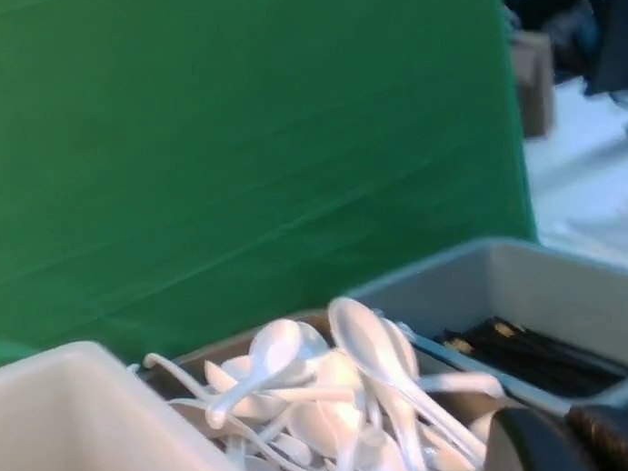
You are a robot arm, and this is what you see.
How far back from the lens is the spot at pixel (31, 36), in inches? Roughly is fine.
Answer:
~25 in
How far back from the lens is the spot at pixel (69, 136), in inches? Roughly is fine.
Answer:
~26 in
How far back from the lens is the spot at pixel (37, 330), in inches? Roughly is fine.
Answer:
~26 in
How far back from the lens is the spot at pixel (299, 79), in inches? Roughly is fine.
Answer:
~31 in
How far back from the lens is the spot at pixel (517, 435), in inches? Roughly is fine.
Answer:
~4 in
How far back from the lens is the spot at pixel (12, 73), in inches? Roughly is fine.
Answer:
~25 in
